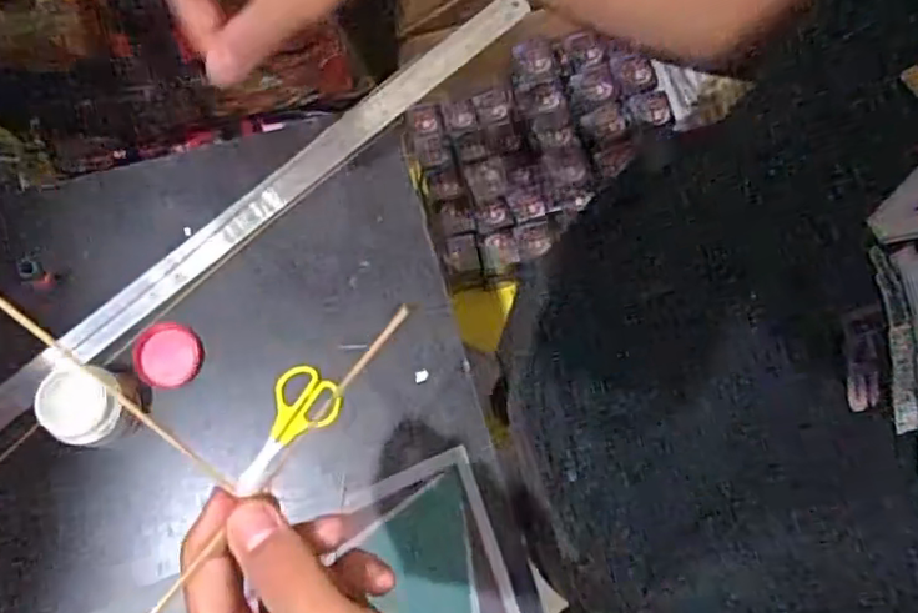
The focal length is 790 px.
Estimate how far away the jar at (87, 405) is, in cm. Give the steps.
Edge pixels: (33, 403), (143, 403)
Real span ≈ 8.4 cm
Span in pixels = 143 - 33 = 110 px
Distance from the camera = focal length * real span / span in pixels = 790 * 8.4 / 110 = 60.3 cm
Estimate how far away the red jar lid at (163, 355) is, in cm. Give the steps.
Edge pixels: (132, 355), (204, 355)
Real span ≈ 5.9 cm
Span in pixels = 204 - 132 = 72 px
Distance from the camera = focal length * real span / span in pixels = 790 * 5.9 / 72 = 64.7 cm
